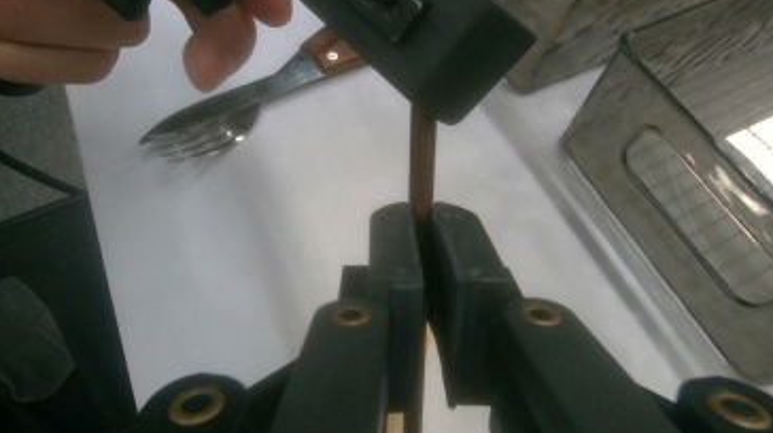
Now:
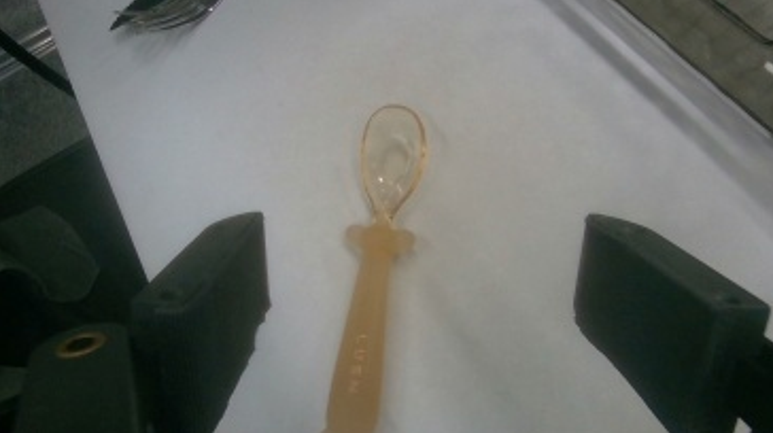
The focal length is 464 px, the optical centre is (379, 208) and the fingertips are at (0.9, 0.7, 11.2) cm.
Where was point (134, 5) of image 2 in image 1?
[164, 125]
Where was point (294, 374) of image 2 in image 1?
out of view
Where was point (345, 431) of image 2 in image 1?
out of view
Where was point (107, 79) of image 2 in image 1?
[126, 193]
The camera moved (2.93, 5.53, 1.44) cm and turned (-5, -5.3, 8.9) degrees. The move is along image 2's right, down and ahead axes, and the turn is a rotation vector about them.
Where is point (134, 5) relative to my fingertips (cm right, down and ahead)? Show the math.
Match in image 1: (164, 125)
Lens distortion: small
Without the rotation = (164, 125) rotated by (5, 5.3, -8.9) degrees = (198, 117)
Disparity in y = 117 - 5 = 112 px
Pixels from centre = 117 - 208 = -91 px
Depth = (focal length * move down - pixels from centre * move ahead) / disparity = (464 * 5.53 - (-91) * 1.44) / 112 = (2565.92 - (-131.04)) / 112 = 2696.96 / 112 = 24.1 cm
Right of the camera ≈ -12.8 cm
Down from the camera ≈ -10.7 cm
Offset = (right, down, depth) - fingertips = (-12.8, -10.7, 24.1) - (0.9, 0.7, 11.2) = (-13.7, -11.4, 12.9) cm
Between the fingers? no
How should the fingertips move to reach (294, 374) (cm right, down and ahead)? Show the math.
Match in image 1: out of view, so can't triangulate
Depth ≈ 17.8 cm
Right of the camera = (x - centre x) * depth / focal length = (294 - 379) * 17.8 / 464 = -3.3 cm
Down from the camera = (y - centre y) * depth / focal length = (374 - 208) * 17.8 / 464 = 6.4 cm
Offset = (right, down, depth) - fingertips = (-3.3, 6.4, 17.8) - (0.9, 0.7, 11.2) = (-4.2, 5.7, 6.6) cm
Between the fingers? no
